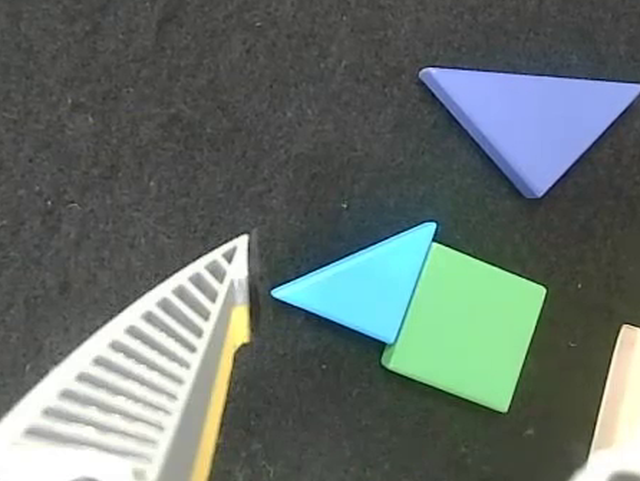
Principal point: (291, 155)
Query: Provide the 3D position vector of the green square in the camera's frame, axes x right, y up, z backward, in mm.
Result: [44, -48, -168]
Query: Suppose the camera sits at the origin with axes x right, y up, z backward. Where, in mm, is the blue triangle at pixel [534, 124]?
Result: [66, 9, -178]
